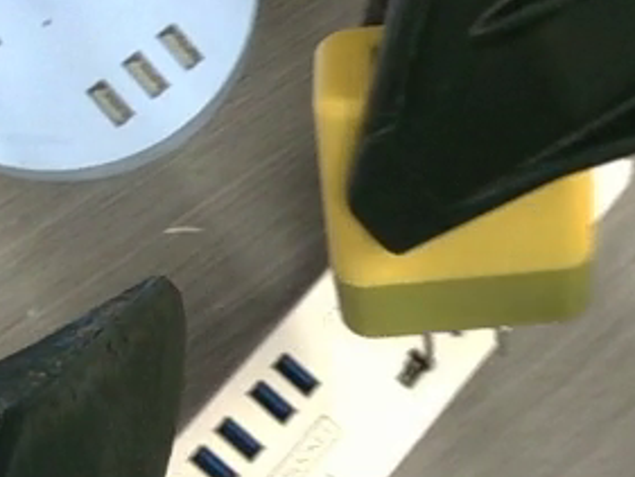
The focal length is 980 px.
pixel (12,3) depth from viewpoint: 26 centimeters
farther from viewpoint pixel (527,134) vs pixel (236,109): Pixel (236,109)
real distance pixel (179,213) to pixel (620,154): 19 centimeters
nearer of pixel (136,396) and pixel (179,213): Pixel (136,396)
pixel (620,154) depth estimate: 12 centimeters
pixel (136,396) / pixel (12,3) distance: 16 centimeters
